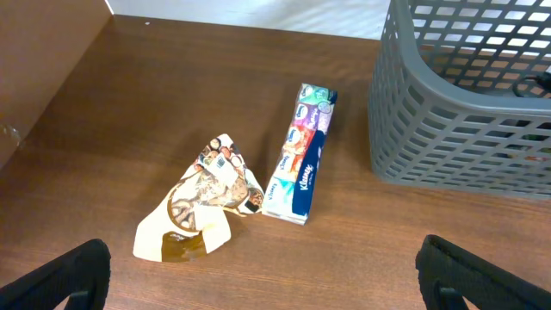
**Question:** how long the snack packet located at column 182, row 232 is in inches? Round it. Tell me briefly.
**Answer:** Probably 8 inches.

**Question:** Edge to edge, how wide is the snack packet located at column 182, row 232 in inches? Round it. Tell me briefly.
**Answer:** Close to 5 inches.

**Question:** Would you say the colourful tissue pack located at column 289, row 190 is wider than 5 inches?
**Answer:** nope

